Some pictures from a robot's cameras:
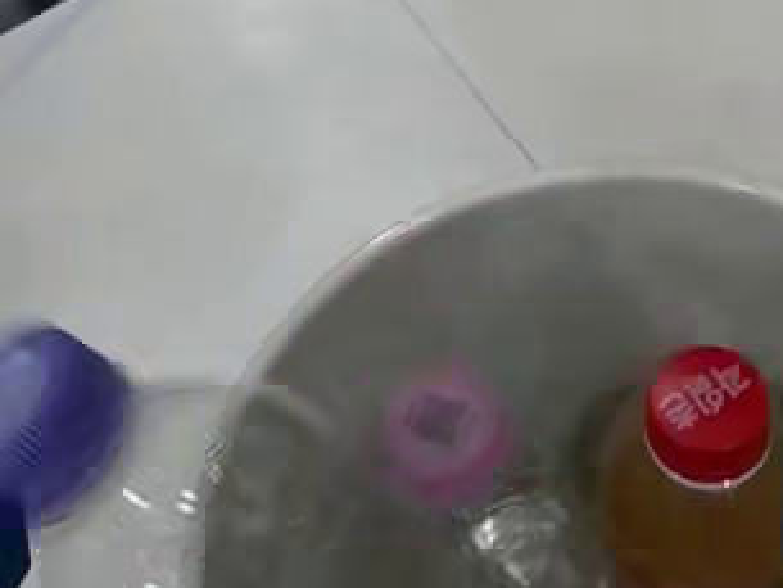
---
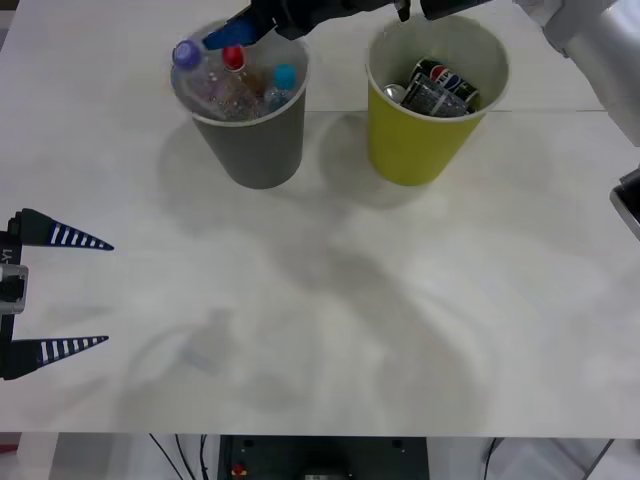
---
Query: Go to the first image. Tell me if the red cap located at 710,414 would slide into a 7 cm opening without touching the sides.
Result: yes
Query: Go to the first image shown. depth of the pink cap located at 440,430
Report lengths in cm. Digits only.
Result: 26.7
